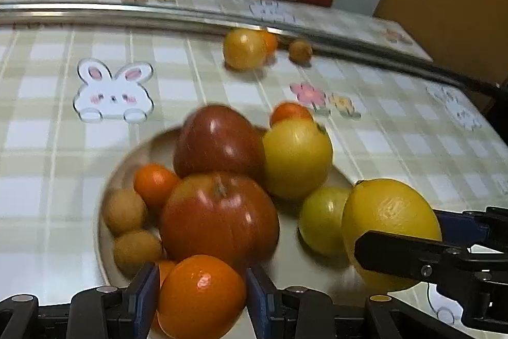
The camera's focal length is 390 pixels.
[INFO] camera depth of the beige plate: 24.4 cm
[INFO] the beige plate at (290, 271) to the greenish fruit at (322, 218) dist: 4.1 cm
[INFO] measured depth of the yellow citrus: 24.5 cm
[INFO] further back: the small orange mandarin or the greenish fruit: the greenish fruit
